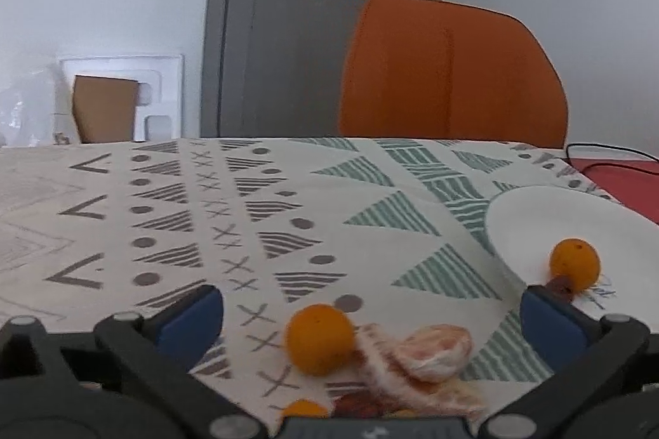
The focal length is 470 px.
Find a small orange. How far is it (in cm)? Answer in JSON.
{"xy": [320, 334], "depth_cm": 23.6}
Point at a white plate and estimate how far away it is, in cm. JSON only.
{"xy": [652, 280], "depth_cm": 35.2}
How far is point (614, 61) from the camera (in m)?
1.029
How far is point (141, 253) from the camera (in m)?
0.298
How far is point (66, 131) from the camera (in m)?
1.298
